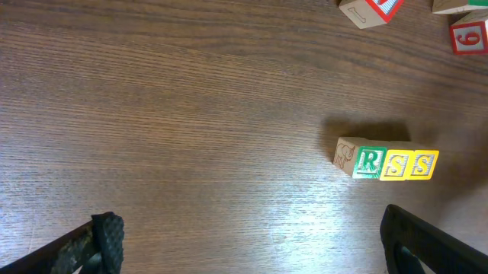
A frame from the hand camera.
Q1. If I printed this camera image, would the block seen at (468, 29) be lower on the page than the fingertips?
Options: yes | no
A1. no

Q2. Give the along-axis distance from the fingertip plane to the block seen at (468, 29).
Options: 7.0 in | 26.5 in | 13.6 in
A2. 7.0 in

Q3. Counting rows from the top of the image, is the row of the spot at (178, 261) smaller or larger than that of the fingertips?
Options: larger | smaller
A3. larger

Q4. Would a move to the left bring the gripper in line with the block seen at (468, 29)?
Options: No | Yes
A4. No

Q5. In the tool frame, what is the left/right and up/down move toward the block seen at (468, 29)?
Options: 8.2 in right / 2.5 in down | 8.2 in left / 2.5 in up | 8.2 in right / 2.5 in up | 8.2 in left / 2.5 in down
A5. 8.2 in right / 2.5 in up

